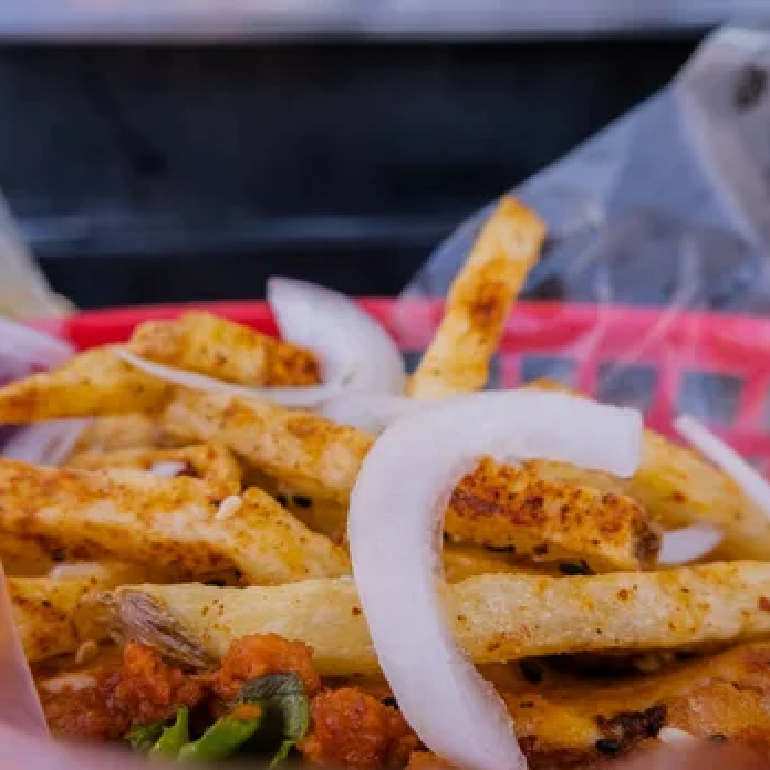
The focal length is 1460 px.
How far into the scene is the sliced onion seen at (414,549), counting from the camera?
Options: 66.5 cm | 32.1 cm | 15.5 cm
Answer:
15.5 cm
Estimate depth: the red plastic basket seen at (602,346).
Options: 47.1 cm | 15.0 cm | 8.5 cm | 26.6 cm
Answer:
26.6 cm
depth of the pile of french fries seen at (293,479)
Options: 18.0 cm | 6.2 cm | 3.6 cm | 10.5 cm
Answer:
18.0 cm
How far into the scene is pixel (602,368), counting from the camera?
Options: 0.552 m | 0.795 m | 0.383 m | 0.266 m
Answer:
0.266 m
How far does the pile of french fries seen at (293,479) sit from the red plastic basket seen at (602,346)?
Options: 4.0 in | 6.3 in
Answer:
4.0 in
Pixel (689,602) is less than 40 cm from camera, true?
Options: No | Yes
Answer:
Yes
